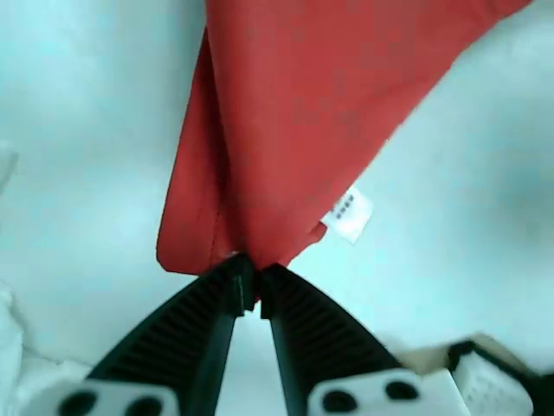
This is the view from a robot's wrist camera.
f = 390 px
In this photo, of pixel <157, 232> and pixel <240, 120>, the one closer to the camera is pixel <240, 120>.
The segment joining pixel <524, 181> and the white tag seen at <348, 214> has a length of 9.7 centimetres.
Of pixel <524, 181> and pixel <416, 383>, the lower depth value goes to pixel <416, 383>.
